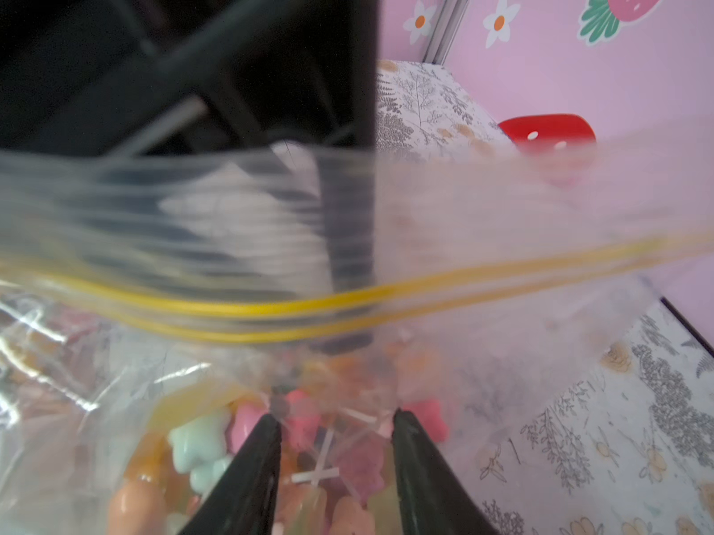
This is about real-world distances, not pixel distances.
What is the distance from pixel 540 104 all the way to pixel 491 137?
0.277ft

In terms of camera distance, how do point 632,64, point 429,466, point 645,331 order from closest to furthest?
1. point 429,466
2. point 645,331
3. point 632,64

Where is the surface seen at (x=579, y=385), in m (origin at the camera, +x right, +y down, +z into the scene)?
(0.171, 0.086, 0.248)

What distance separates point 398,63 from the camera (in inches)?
20.27

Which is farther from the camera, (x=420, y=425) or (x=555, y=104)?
(x=555, y=104)

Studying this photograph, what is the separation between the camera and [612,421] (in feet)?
0.782

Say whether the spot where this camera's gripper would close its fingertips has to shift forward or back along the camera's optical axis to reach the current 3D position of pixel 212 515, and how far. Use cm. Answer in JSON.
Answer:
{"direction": "back", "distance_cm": 3.7}

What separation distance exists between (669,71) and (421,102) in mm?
263

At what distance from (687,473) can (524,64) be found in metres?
0.482

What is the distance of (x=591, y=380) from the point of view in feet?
0.836

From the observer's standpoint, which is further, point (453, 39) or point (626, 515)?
point (453, 39)

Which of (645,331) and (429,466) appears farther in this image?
(645,331)

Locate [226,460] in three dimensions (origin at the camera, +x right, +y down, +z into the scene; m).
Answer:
(-0.058, 0.079, 0.129)

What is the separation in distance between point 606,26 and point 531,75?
0.300ft

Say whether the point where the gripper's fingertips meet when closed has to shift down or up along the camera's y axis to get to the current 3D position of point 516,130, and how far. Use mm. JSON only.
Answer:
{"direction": "up", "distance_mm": 252}

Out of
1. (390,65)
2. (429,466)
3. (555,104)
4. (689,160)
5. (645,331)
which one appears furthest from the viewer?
(390,65)

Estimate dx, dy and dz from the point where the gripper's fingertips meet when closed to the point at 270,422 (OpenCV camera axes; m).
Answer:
(-0.019, -0.006, -0.007)

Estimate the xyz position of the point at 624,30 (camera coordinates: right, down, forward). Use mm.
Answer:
(305, -254, 365)

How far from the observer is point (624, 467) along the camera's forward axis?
0.723 feet

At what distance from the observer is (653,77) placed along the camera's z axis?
13.81 inches

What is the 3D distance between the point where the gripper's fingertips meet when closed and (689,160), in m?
0.455

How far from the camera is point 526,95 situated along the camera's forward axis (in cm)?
47.0

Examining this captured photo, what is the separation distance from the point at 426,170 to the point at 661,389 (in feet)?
0.887

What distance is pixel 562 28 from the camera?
16.43 inches

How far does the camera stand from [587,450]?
220mm

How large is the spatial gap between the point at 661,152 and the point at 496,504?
392mm

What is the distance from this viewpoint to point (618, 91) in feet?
1.241
